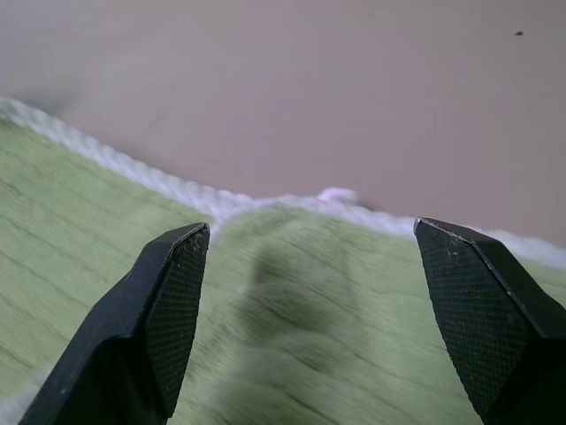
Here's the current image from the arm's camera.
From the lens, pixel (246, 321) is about 110mm away.
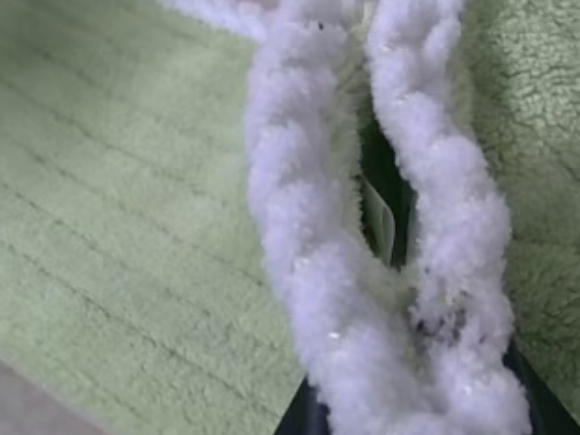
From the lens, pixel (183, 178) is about 149mm away.
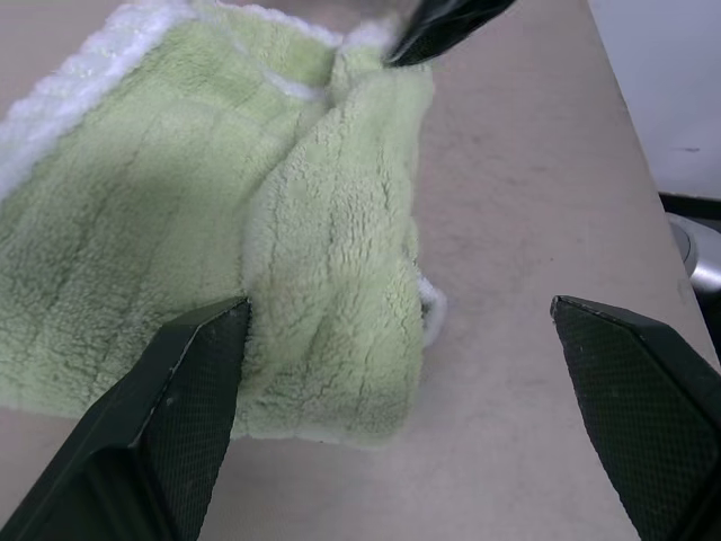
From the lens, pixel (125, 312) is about 94mm away.
